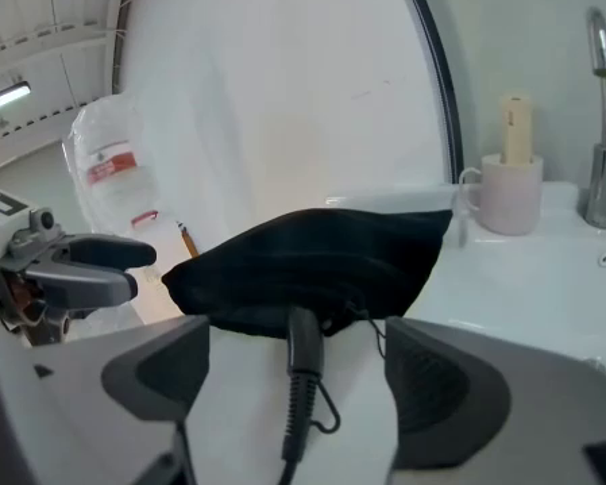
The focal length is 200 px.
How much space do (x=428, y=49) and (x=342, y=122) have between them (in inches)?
8.48

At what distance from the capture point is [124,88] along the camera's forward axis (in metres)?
1.414

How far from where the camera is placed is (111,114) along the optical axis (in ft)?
1.400

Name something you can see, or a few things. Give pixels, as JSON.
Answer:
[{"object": "black cord", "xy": [301, 368]}]

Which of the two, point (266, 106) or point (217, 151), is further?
point (217, 151)

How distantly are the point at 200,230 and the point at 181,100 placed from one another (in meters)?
0.790

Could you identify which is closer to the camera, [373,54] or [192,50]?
[373,54]

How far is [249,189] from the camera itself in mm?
697

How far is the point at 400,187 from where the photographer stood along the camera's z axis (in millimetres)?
368

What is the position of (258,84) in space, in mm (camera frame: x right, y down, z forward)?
(-117, -425, 447)

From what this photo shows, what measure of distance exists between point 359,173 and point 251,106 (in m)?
0.377

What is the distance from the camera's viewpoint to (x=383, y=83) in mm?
285

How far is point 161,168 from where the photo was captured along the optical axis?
1328 mm

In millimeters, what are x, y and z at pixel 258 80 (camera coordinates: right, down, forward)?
(-116, -433, 440)

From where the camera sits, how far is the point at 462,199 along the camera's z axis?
11.05 inches

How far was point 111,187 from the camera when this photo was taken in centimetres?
49.7

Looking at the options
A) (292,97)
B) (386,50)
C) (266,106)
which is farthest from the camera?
(266,106)

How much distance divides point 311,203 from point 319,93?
27.1cm
